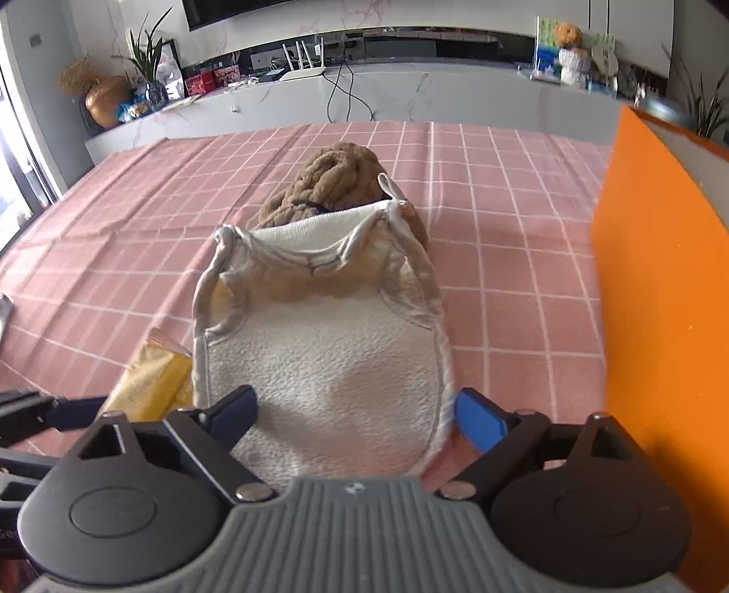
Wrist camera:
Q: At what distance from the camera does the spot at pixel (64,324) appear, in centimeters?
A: About 23.4 cm from the camera.
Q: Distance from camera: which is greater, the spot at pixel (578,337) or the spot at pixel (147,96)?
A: The farther one is the spot at pixel (147,96).
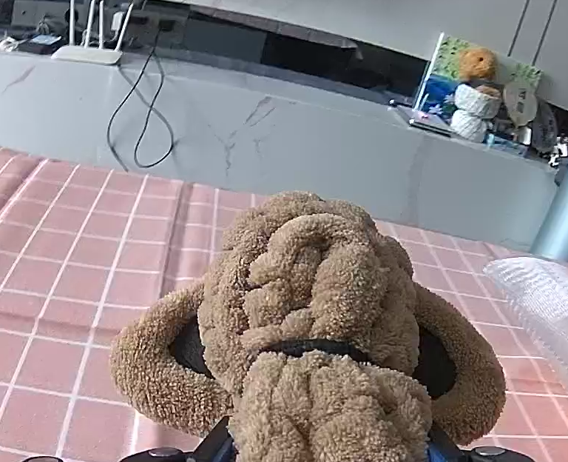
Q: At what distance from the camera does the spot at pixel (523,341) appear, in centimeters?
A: About 45.3 cm from the camera.
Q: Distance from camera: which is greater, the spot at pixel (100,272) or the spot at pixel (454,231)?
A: The farther one is the spot at pixel (454,231).
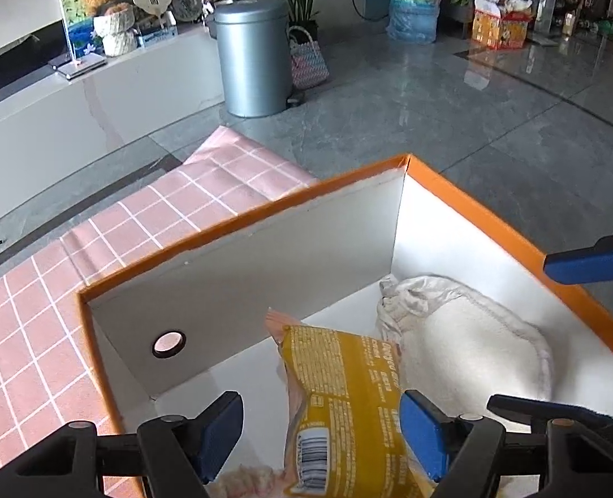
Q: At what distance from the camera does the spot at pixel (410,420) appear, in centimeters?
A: About 11.5 cm from the camera.
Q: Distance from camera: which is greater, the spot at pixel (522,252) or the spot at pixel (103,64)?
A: The farther one is the spot at pixel (103,64).
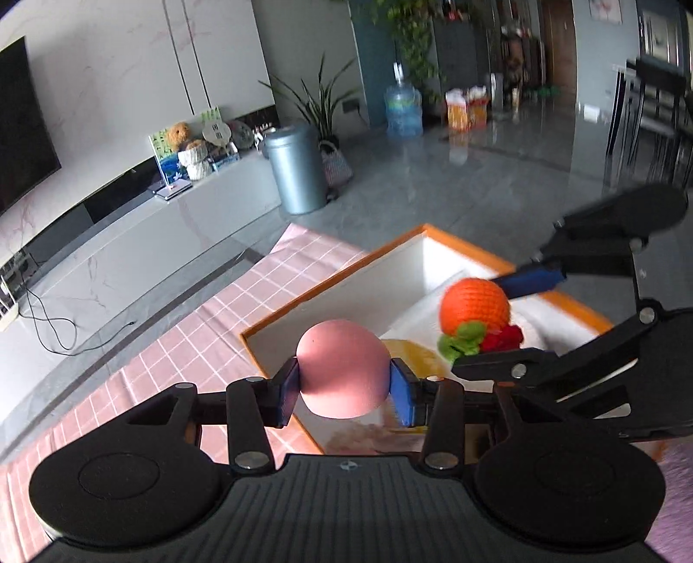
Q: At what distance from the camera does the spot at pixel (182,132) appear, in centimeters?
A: About 120.9 cm from the camera.
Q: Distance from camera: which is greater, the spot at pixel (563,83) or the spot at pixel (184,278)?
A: The farther one is the spot at pixel (563,83).
